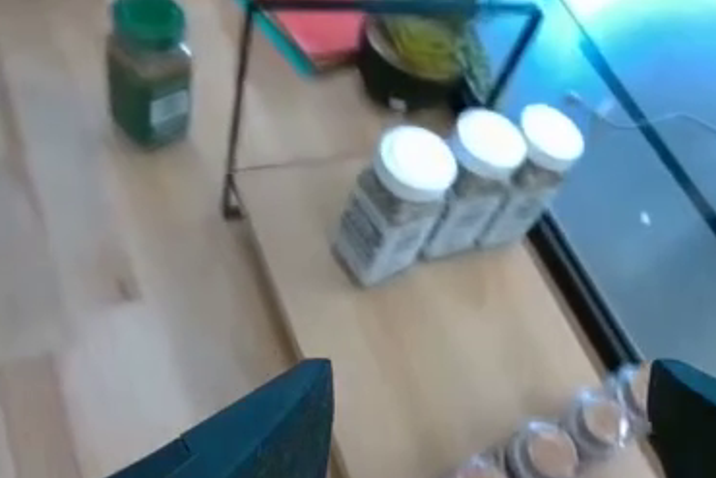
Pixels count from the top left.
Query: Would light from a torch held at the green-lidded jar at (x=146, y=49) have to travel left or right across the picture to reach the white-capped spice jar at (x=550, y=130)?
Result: Right.
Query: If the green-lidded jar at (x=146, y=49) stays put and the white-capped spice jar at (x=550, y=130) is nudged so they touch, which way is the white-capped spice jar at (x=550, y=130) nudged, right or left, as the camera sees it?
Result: Left.
